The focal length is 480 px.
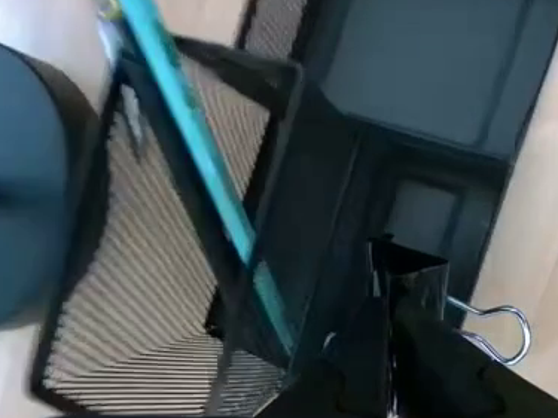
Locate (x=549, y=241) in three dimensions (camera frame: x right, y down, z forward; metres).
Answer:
(0.107, 0.013, 0.179)

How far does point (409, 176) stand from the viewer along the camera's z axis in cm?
19.9

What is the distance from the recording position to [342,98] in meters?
0.21

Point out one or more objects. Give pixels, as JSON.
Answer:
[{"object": "binder clip", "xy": [473, 328]}]

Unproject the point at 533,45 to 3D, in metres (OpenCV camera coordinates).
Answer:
(0.102, -0.066, 0.186)

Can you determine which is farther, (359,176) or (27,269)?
(27,269)

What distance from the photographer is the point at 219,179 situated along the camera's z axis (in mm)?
135

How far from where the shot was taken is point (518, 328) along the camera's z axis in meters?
0.18

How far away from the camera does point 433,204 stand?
0.20 m

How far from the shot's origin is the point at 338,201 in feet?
0.62

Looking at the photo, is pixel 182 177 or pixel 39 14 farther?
pixel 39 14

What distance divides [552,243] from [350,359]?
14.5cm

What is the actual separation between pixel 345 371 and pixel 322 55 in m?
0.18

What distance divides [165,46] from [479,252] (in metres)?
0.14

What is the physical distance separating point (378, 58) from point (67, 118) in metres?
0.15

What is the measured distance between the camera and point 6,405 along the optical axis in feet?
0.88

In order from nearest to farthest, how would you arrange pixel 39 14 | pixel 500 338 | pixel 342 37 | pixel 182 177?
pixel 182 177 → pixel 500 338 → pixel 342 37 → pixel 39 14

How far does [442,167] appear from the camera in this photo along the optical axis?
7.66 inches
